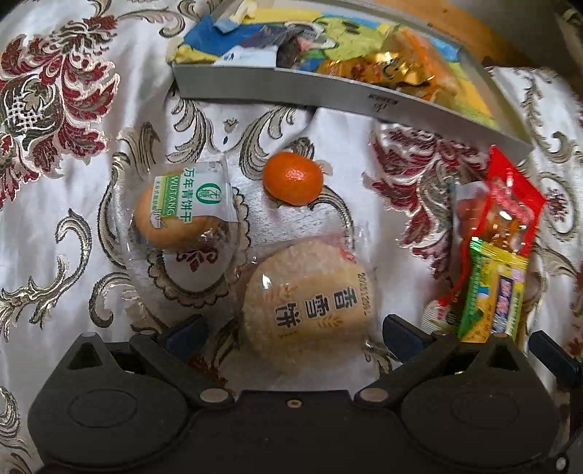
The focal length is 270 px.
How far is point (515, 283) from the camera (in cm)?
15.0
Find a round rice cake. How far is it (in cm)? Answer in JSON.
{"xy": [308, 297], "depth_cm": 13.4}
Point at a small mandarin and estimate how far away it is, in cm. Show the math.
Pixel: (293, 179)
Edges: (263, 168), (322, 189)
Size in the image = √((322 - 263)² + (189 - 168)²) = 63 px
Actual size ≈ 3.7 cm
Distance = focal length · actual size / size in the image = 270 · 3.7 / 63 = 15.9 cm
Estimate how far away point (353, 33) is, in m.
0.267
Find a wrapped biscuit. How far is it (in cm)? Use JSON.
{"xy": [182, 208], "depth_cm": 13.5}
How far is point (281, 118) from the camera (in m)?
0.206
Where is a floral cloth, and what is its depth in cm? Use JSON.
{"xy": [73, 204], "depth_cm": 13.0}
